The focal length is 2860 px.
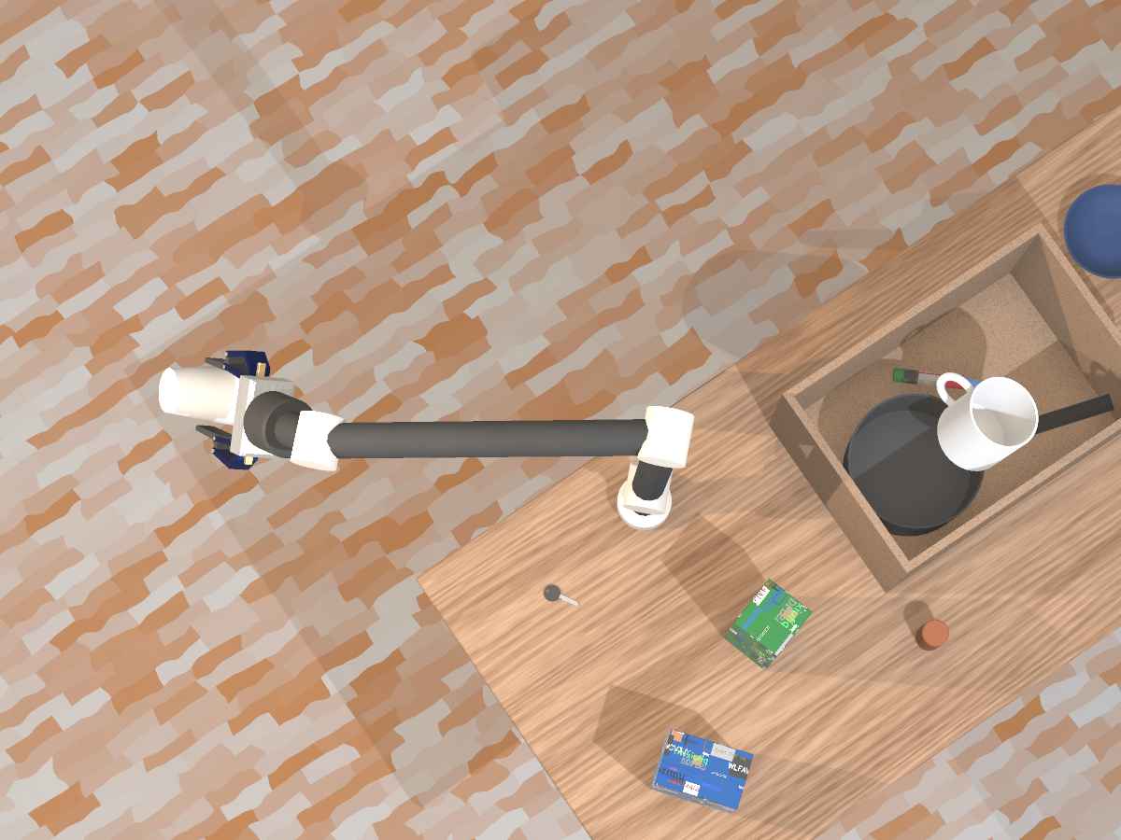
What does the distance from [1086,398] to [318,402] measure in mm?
1387

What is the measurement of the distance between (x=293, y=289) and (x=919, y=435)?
1311mm

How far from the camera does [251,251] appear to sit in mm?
4584

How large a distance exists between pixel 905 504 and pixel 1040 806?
3.310 ft

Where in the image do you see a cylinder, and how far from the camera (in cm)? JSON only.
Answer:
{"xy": [932, 635], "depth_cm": 353.1}

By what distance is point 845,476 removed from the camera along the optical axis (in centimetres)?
340.7

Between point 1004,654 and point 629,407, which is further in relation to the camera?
point 629,407

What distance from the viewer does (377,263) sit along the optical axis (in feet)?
15.03

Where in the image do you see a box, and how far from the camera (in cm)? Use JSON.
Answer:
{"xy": [767, 624], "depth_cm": 339.9}

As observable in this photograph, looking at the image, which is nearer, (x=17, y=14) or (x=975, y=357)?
(x=975, y=357)

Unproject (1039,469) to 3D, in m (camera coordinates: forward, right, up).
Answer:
(3.629, 0.608, -0.062)

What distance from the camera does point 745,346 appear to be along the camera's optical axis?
4.56 meters

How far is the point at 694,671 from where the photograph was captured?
358.7 cm

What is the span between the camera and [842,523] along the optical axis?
3.58 meters

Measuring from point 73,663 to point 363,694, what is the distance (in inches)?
18.02

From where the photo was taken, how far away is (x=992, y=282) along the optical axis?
3650 mm

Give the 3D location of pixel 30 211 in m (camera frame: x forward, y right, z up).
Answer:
(4.593, -0.852, 0.336)

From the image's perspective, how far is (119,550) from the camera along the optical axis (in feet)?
14.77

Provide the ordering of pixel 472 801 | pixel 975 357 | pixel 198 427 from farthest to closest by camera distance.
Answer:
pixel 472 801
pixel 975 357
pixel 198 427
